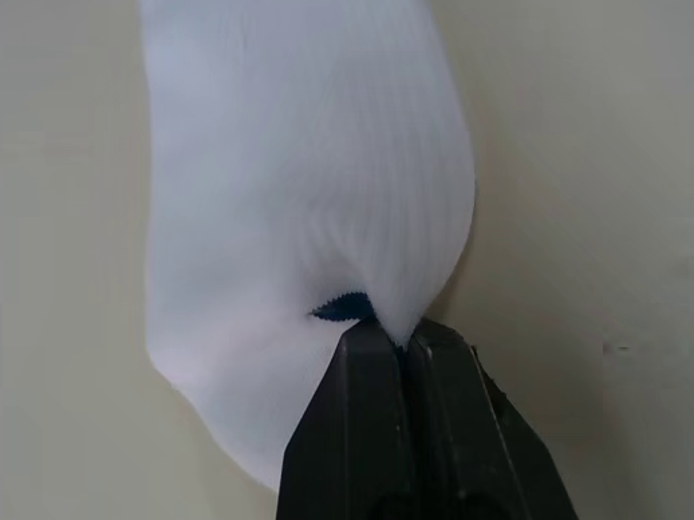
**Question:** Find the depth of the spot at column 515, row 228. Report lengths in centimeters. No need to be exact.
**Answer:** 9 centimeters

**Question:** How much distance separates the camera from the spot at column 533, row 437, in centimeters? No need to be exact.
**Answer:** 6 centimeters

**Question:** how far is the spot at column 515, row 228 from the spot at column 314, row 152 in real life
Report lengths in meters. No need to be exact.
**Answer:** 0.04 meters

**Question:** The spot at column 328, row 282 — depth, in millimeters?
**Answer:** 95 millimeters

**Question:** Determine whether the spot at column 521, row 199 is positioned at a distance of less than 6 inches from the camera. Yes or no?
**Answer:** yes

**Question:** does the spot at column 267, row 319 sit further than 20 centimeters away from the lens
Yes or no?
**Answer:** no

